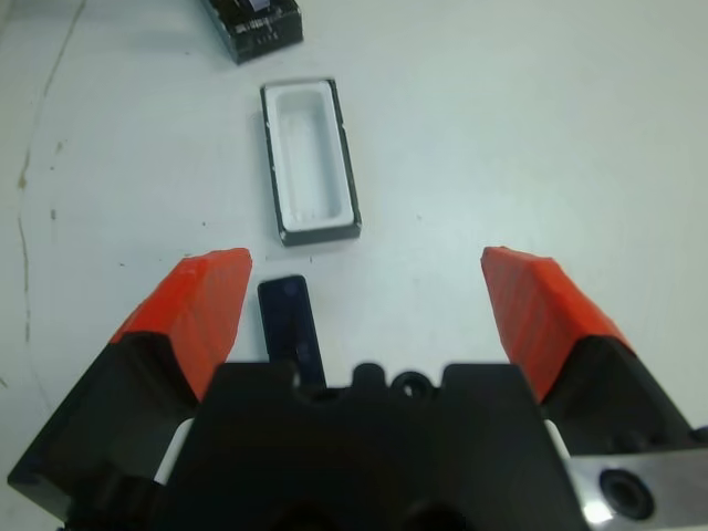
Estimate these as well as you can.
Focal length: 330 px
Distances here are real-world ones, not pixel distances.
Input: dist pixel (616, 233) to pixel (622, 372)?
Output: 207 millimetres
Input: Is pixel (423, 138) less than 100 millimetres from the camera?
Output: no
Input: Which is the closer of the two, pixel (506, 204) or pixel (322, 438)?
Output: pixel (322, 438)
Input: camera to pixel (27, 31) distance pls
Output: 222 millimetres
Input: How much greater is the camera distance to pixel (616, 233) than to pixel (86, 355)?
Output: 46 millimetres
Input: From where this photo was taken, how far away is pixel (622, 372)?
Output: 67 millimetres
